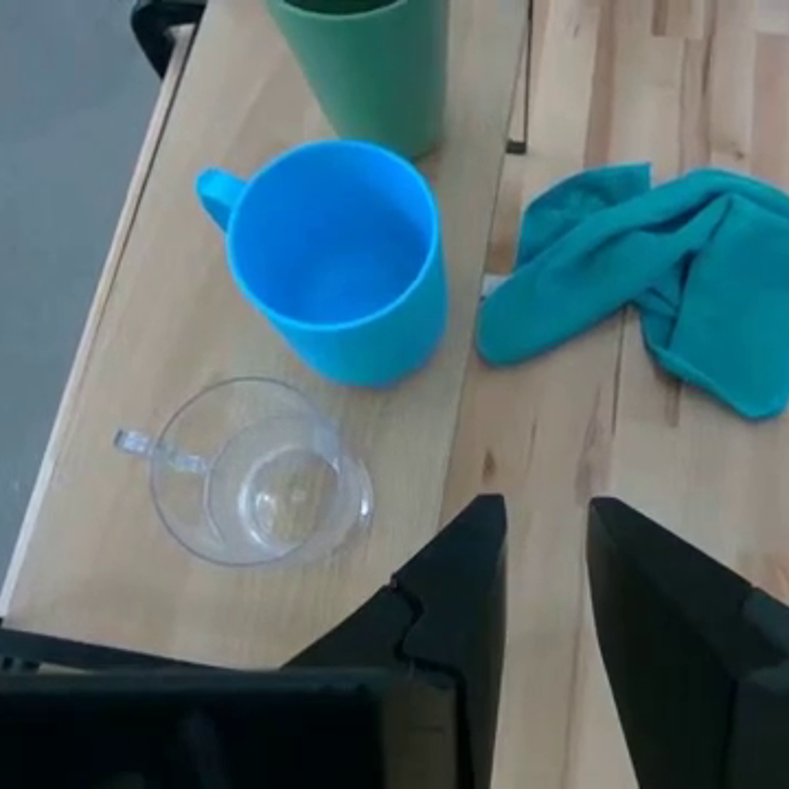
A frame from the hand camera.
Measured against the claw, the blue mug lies left.
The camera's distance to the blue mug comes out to 34.9 cm.
